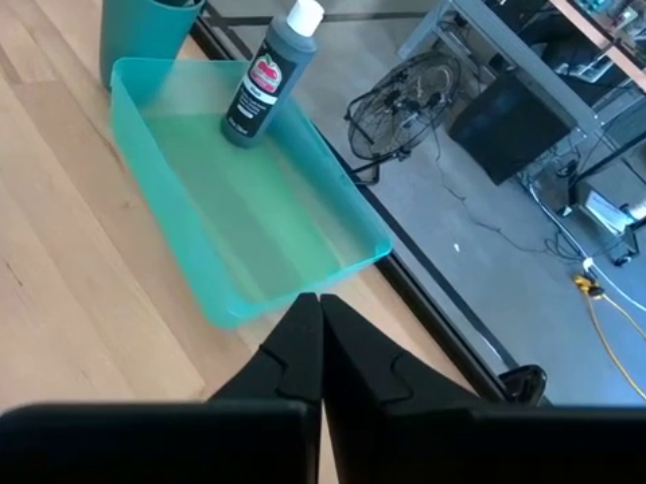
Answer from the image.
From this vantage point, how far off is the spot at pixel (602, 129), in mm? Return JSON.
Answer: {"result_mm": 2607}
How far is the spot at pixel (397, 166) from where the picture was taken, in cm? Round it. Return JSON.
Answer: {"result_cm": 226}
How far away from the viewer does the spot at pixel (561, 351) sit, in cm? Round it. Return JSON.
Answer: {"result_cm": 215}
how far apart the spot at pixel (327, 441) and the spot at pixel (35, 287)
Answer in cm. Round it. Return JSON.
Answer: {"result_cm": 25}
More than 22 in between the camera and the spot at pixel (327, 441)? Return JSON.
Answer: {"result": false}
